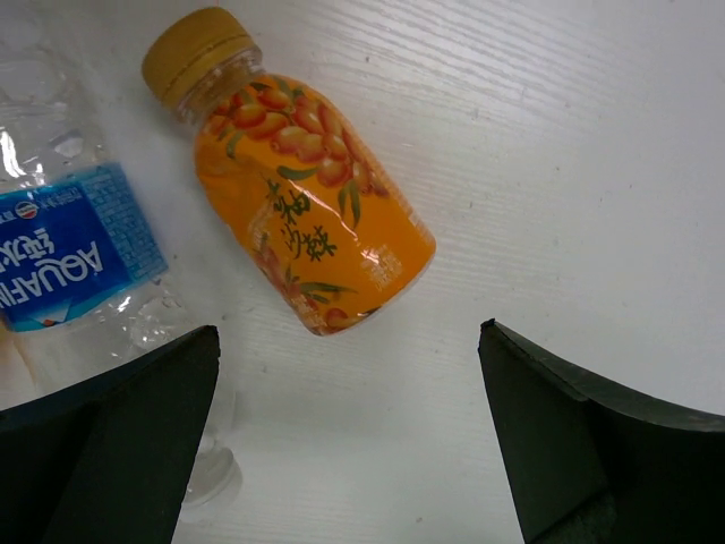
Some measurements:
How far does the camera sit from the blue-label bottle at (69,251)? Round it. 6 in.
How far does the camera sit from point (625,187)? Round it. 9 in.
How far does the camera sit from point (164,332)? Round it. 8 in.
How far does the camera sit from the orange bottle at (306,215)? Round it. 6 in.
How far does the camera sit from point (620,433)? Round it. 3 in.
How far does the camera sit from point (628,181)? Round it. 9 in.
